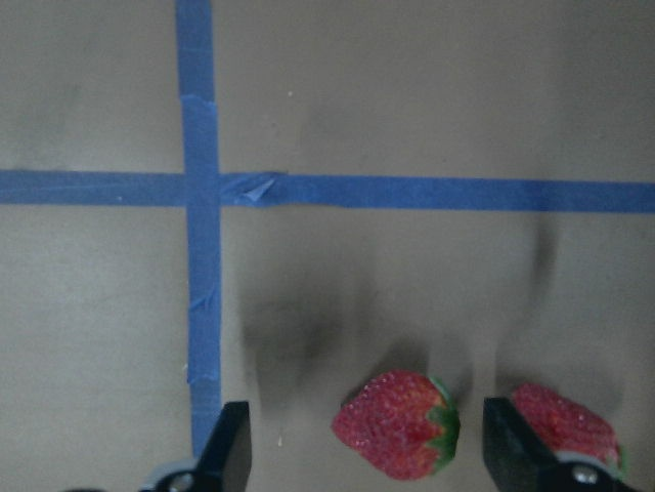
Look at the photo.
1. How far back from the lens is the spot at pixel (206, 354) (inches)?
roughly 6.1 inches
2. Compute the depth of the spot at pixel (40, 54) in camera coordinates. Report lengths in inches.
roughly 5.2 inches
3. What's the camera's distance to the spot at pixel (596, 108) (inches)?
roughly 5.8 inches
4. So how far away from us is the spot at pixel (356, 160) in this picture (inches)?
roughly 5.7 inches
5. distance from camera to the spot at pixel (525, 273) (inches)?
roughly 6.2 inches
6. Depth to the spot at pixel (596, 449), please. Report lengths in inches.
roughly 5.6 inches
